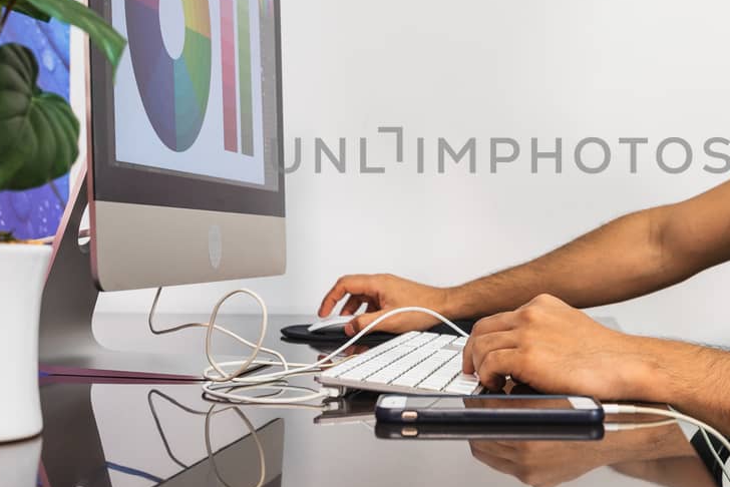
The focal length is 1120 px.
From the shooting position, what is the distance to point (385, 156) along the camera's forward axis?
7.13 ft

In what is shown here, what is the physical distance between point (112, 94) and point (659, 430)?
1.77ft

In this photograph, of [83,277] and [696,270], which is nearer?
[83,277]

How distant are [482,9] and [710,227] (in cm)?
70

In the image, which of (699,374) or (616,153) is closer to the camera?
(699,374)

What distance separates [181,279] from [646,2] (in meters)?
1.26

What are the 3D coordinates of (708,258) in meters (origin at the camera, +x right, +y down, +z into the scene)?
(0.53, 0.02, 1.68)

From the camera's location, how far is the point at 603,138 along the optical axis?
208cm

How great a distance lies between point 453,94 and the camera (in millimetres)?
2140

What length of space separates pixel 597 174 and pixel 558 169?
8 centimetres

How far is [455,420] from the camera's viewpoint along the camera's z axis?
2.78 feet

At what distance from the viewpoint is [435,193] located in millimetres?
2159

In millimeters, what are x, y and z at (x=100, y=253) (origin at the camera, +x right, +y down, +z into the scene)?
(-213, 6, 948)

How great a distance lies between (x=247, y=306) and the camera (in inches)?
88.2

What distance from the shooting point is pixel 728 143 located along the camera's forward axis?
2.05 meters

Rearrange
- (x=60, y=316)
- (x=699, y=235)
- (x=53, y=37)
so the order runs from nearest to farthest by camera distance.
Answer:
1. (x=60, y=316)
2. (x=699, y=235)
3. (x=53, y=37)

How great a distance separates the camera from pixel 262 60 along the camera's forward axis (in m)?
1.54

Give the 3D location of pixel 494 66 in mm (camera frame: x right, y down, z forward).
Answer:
(249, -340, 2115)

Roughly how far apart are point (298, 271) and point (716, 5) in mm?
953

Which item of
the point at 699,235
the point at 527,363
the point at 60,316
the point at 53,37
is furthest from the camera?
the point at 53,37

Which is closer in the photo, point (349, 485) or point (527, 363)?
point (349, 485)

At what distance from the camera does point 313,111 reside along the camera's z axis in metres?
2.19

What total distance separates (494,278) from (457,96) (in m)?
0.59
